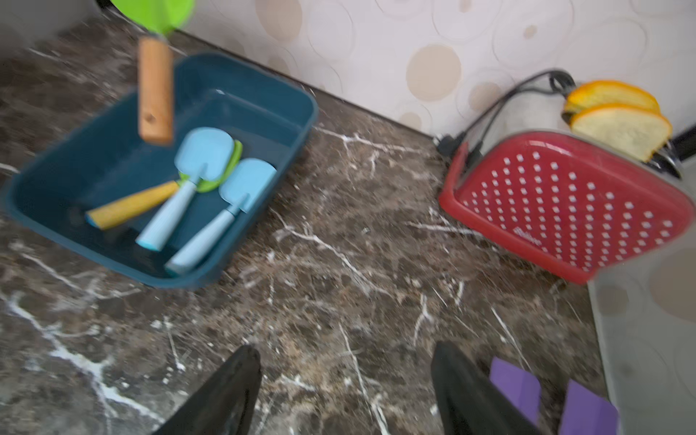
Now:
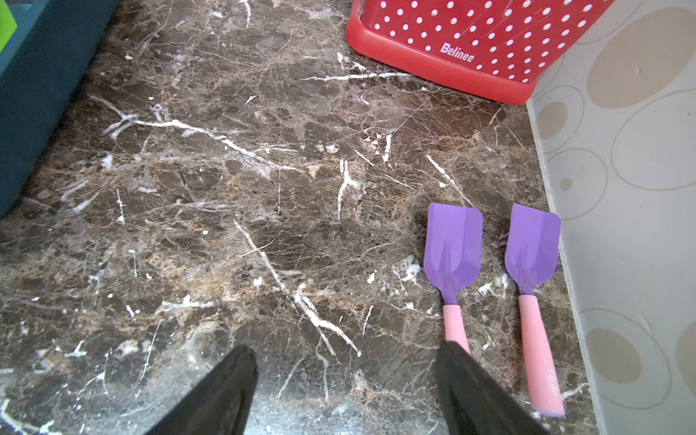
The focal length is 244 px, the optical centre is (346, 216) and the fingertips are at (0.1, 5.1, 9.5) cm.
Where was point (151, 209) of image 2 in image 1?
[289, 298]
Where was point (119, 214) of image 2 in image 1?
[269, 296]
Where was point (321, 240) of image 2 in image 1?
[398, 360]
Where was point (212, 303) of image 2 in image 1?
[313, 388]
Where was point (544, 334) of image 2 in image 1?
out of view
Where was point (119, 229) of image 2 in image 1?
[267, 308]
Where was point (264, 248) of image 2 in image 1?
[356, 353]
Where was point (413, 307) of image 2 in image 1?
out of view
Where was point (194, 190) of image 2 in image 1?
[317, 291]
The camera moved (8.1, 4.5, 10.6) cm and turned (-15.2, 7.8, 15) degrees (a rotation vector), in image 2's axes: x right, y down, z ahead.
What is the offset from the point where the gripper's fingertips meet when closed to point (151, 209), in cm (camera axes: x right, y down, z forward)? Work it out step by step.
Same point in image 1: (289, 298)
Lens distortion: small
Corrected for the turn = (289, 298) rotated by (15.2, -7.8, -15) degrees = (272, 248)
Shift in x = 272 - 151 = 121 px
Pixels from centre = 272 - 346 = -74 px
Depth = (focal length * move right - pixels from centre * move ahead) / shift = (244 * 8.1 - (-74) * 10.6) / 121 = (1976.4 - (-784.4)) / 121 = 2760.8 / 121 = 22.8 cm
Right of the camera = (x - centre x) * depth / focal length = (151 - 346) * 22.8 / 244 = -18.2 cm
Down from the camera = (y - centre y) * depth / focal length = (209 - 216) * 22.8 / 244 = -0.7 cm
From the fingertips = (right, down, depth) - fingertips = (-18.2, -0.7, 22.8) - (0.1, 5.1, 9.5) = (-18.3, -5.8, 13.3) cm
Between the fingers? no
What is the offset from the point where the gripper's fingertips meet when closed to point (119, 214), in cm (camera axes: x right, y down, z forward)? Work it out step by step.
Same point in image 1: (269, 296)
Lens distortion: small
Corrected for the turn = (269, 296) rotated by (15.2, -7.8, -15) degrees = (252, 252)
Shift in x = 252 - 119 = 133 px
Pixels from centre = 252 - 346 = -94 px
Depth = (focal length * move right - pixels from centre * move ahead) / shift = (244 * 8.1 - (-94) * 10.6) / 133 = (1976.4 - (-996.4)) / 133 = 2972.8 / 133 = 22.4 cm
Right of the camera: about -21.0 cm
Down from the camera: about -0.1 cm
From the fingertips = (right, down, depth) - fingertips = (-21.0, -0.1, 22.4) - (0.1, 5.1, 9.5) = (-21.1, -5.2, 12.9) cm
Between the fingers? no
